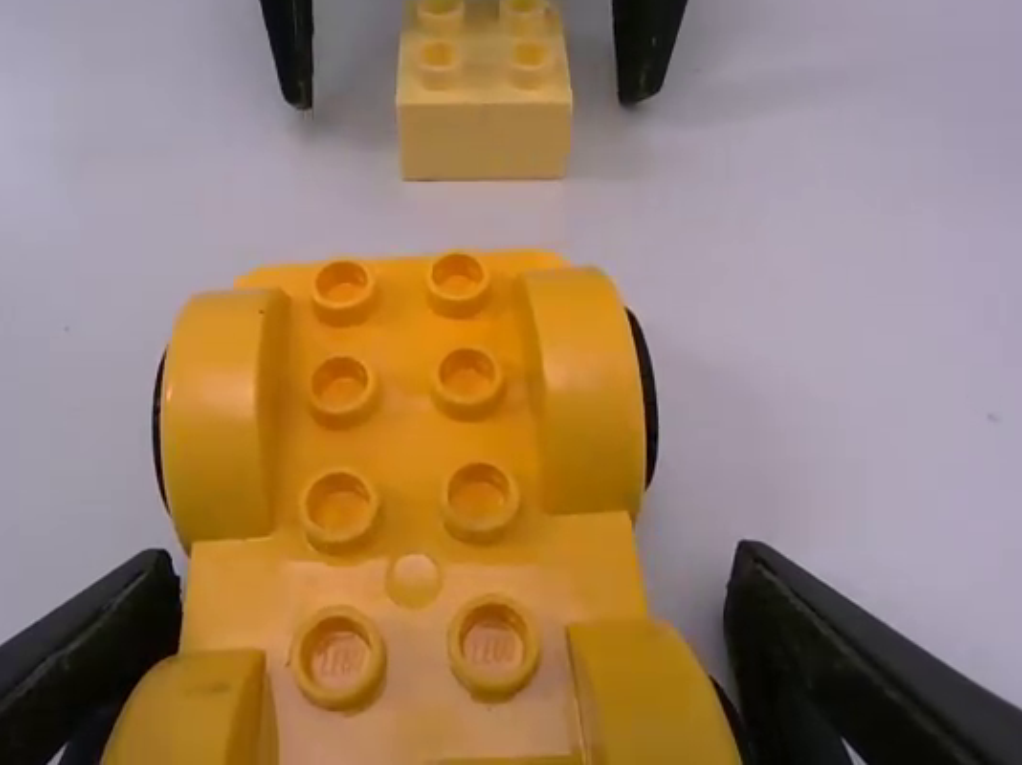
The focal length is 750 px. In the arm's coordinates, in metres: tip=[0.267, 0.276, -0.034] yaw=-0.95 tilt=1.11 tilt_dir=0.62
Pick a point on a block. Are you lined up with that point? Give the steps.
Block: at (483, 77)
Where the gripper would land if it went straight down: (455, 589)
Error right in the image ≈ 0.005 m
Error up in the image ≈ 0.088 m
Image right, in the arm's axes = (cos(yaw), sin(yaw)) = (cos(-0.95), sin(-0.95)) = (0.582, -0.813)
Image up, in the arm's axes = (-sin(yaw), cos(yaw)) = (0.813, 0.582)
Move = error right × image right + error up × image up = 0.005 × (0.582, -0.813) + 0.088 × (0.813, 0.582) = (0.074, 0.047) m
New position = tip + move = (0.267, 0.276) + (0.074, 0.047) = (0.341, 0.323) m
Distance to move = √(0.074² + 0.047²) = 0.088 m
Lined up (within 0.02 m)? 0.088 ≥ 0.02, so no
